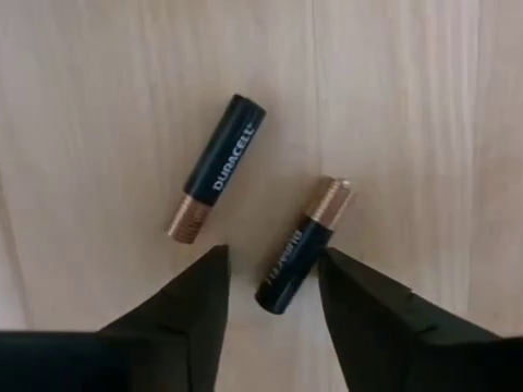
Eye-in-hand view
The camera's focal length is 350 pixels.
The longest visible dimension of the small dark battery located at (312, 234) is 4 cm.
